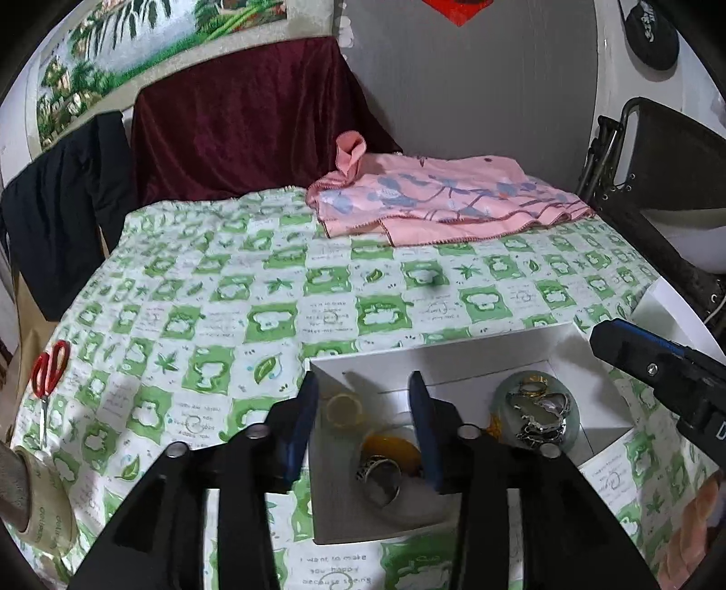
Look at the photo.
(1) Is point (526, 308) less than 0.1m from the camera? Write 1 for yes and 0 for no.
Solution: 0
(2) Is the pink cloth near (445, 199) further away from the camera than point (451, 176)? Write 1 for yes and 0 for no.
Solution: 0
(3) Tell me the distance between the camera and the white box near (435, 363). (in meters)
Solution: 0.162m.
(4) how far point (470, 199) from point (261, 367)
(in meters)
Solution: 0.358m.
